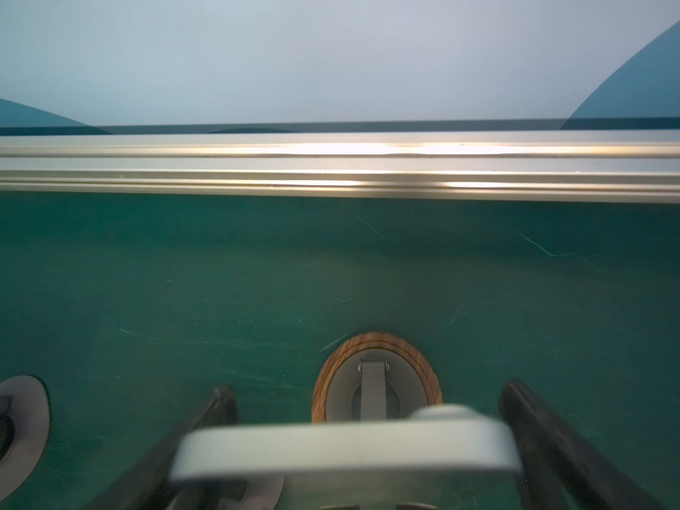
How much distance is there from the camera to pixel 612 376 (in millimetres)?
190

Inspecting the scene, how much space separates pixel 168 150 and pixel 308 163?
0.354 ft

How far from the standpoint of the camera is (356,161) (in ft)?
0.59

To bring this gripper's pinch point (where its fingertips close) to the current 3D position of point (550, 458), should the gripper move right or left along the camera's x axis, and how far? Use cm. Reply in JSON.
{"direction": "right", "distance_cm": 4.5}

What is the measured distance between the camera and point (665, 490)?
0.550 ft

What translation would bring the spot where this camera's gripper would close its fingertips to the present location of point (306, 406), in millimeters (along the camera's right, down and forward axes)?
(-31, 60, 125)

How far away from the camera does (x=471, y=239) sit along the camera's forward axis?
23.9cm

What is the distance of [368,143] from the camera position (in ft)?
0.59

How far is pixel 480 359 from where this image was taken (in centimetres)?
20.9

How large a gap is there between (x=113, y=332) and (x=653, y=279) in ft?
1.46

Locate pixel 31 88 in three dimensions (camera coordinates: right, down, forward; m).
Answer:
(-0.243, -0.124, 0.239)

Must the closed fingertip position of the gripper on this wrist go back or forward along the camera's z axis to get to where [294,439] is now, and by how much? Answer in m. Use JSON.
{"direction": "back", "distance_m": 0.040}

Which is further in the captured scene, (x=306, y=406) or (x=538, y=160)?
(x=306, y=406)

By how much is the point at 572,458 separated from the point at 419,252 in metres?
0.19

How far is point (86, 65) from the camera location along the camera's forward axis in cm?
21.3

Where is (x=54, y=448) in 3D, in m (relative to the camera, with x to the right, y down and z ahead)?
(-0.216, 0.137, 0.249)

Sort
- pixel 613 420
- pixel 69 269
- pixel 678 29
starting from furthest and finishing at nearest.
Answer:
pixel 69 269 > pixel 613 420 > pixel 678 29

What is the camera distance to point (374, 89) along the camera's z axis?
0.19m

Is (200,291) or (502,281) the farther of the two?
(200,291)

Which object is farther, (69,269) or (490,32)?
(69,269)

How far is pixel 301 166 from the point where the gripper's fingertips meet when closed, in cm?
13.6

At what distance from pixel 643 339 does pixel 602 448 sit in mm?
78

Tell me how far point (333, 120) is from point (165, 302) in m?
0.21

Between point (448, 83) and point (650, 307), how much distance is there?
0.706 ft

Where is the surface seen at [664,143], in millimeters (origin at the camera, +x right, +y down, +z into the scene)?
(184, -59, 143)

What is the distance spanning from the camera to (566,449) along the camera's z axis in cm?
6.6

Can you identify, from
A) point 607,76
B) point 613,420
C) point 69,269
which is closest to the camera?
point 607,76
